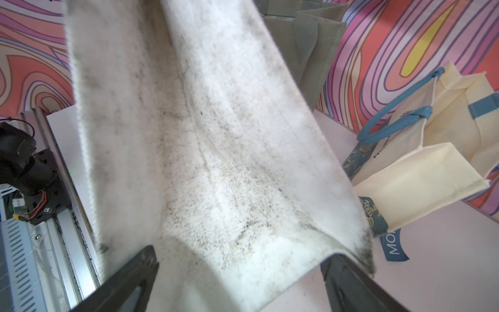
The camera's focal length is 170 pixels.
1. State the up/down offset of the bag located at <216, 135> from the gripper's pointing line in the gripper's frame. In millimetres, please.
44mm up
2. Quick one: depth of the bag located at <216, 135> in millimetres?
About 126mm
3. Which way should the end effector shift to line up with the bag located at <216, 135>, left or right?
Left
